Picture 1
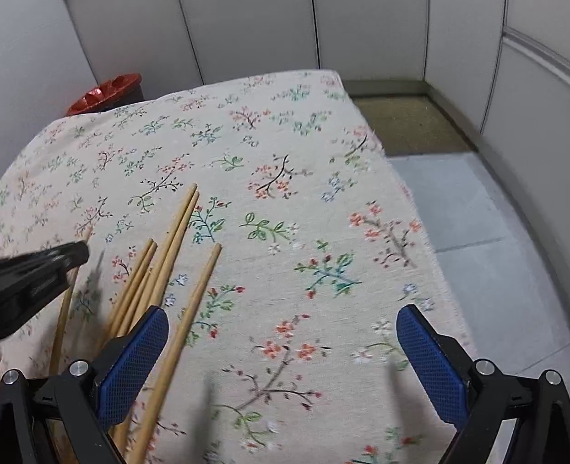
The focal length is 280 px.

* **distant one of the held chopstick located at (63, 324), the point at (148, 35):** The point at (148, 35)
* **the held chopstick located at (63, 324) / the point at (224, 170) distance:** 8.1 inches
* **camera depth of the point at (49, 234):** 9.6 inches
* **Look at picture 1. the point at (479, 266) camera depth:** 19.1 inches
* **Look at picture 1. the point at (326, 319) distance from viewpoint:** 6.3 inches
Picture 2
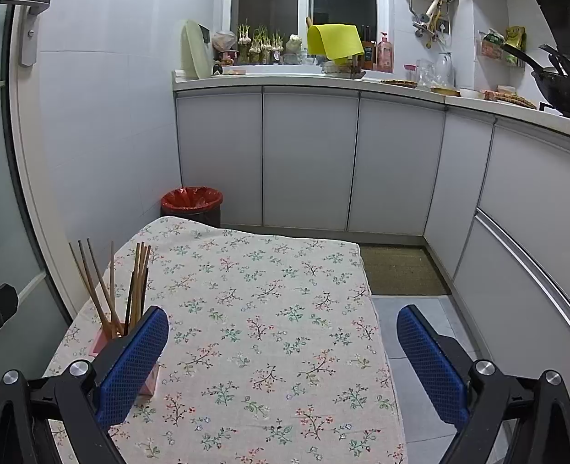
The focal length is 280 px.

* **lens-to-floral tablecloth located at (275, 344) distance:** 18.5 inches
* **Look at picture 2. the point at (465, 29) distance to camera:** 40.9 inches
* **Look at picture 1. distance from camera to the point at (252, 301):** 6.9 inches
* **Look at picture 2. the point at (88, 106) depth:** 23.1 inches
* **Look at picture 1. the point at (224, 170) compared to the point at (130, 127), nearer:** The point at (224, 170)
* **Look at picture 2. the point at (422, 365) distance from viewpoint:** 3.5 inches
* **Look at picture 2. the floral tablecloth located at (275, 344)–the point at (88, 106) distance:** 30.4 inches
